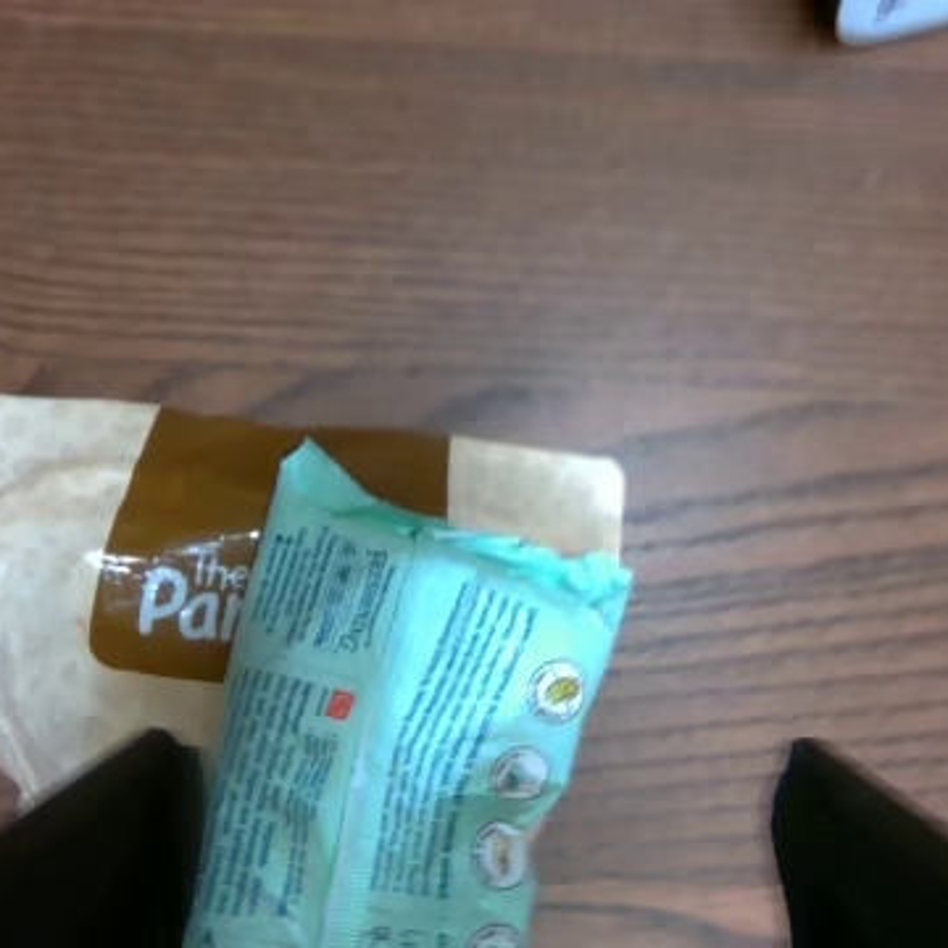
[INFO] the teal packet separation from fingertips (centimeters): 6.1
